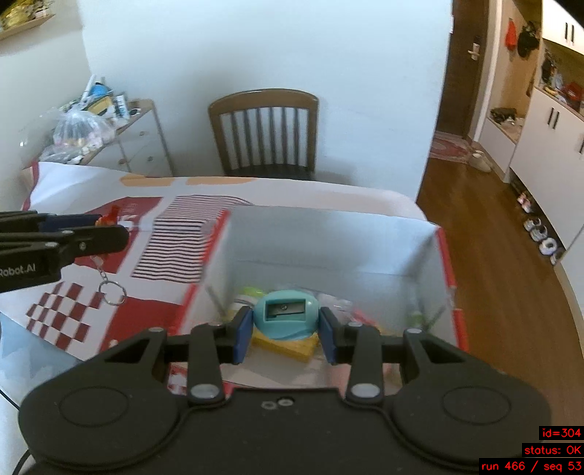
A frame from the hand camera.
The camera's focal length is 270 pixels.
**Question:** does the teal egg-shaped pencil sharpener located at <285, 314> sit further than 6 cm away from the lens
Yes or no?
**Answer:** Yes.

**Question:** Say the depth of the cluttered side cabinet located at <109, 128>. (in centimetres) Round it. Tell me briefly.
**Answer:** 77 cm, roughly.

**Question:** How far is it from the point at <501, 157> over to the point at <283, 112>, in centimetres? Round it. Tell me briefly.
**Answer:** That's roughly 213 cm.

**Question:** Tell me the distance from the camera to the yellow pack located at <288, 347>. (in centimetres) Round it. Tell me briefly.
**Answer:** It's about 29 cm away.

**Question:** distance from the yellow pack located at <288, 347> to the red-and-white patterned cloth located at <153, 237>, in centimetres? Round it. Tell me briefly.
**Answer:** 33 cm

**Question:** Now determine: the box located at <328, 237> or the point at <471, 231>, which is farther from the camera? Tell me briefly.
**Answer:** The point at <471, 231> is the farther one.

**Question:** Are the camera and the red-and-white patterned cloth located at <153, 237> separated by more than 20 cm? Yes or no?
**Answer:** Yes.

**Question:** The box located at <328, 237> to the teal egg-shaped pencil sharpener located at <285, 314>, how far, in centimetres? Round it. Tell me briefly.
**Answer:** Best guess: 23 cm.

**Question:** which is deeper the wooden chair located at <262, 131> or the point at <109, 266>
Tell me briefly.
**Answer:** The wooden chair located at <262, 131> is further.

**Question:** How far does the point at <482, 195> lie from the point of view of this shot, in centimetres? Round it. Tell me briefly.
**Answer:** I'd estimate 172 cm.

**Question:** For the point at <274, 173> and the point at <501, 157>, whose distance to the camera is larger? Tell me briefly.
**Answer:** Looks like the point at <501, 157>.

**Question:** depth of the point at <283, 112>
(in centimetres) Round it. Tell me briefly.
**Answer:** Roughly 104 cm from the viewpoint.

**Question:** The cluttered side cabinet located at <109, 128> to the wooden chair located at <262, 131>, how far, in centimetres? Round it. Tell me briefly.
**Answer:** Somewhere around 65 cm.

